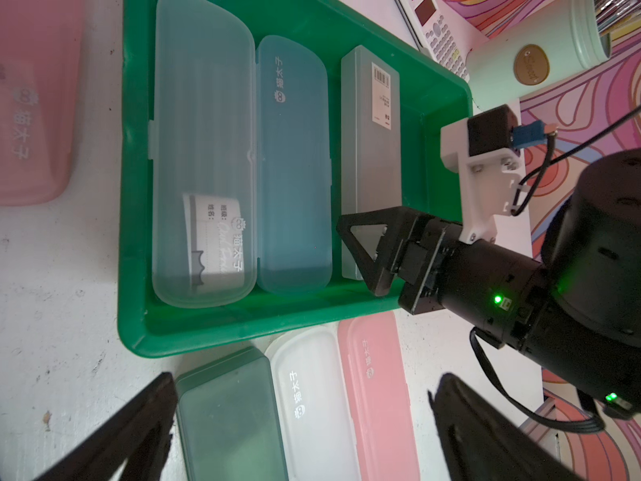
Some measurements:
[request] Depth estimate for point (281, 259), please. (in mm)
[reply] Roughly 233 millimeters
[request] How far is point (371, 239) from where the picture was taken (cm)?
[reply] Roughly 25.2 centimeters
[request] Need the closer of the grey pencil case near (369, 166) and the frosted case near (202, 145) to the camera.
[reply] The frosted case
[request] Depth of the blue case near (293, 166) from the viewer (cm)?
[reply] Roughly 24.6 centimeters
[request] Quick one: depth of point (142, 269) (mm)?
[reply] Roughly 133 millimeters
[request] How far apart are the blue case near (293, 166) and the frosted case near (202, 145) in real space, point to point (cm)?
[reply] Roughly 8.4 centimeters
